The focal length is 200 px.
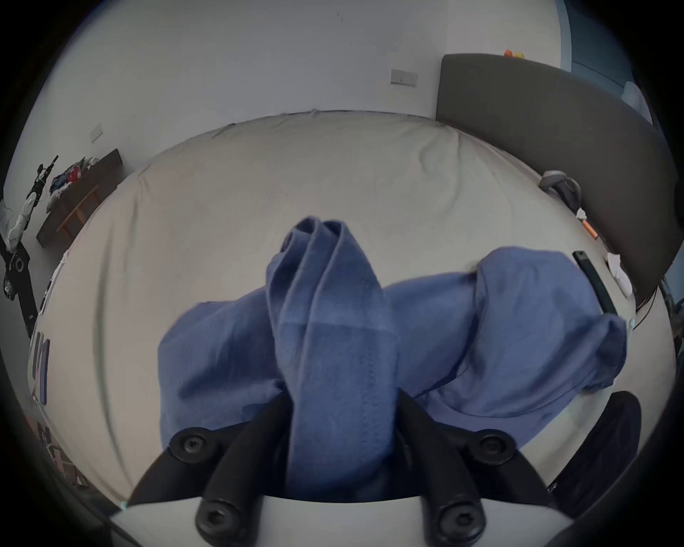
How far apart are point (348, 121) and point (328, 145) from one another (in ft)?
1.23

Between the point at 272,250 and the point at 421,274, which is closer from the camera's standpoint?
the point at 421,274

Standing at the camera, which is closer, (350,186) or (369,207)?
(369,207)

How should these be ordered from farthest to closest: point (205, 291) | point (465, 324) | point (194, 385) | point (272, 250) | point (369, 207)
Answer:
point (369, 207), point (272, 250), point (205, 291), point (465, 324), point (194, 385)

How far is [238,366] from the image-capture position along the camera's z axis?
0.430 ft

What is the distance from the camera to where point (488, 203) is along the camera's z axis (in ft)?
0.93

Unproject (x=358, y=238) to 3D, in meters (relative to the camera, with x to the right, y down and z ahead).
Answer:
(0.018, -0.039, 0.219)

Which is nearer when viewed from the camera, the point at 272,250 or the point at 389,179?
the point at 272,250

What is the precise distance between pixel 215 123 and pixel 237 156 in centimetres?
86.0

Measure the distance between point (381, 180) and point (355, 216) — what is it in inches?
4.64

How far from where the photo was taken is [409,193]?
28.5 cm

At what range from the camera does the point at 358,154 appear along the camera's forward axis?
15.58 inches

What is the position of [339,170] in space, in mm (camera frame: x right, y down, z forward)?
(-5, -190, 338)

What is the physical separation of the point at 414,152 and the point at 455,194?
20.8 cm

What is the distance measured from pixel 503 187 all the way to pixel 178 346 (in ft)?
1.99

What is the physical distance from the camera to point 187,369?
4.72 inches

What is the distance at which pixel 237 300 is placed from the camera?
161 mm

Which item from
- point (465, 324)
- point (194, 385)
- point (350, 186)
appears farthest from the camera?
point (350, 186)

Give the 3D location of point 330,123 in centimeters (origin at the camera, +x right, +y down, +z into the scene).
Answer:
(-4.9, -59.9, 65.6)

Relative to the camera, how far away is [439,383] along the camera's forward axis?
0.425 feet

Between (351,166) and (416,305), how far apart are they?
0.30m

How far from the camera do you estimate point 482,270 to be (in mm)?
174

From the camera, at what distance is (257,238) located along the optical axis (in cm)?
22.3
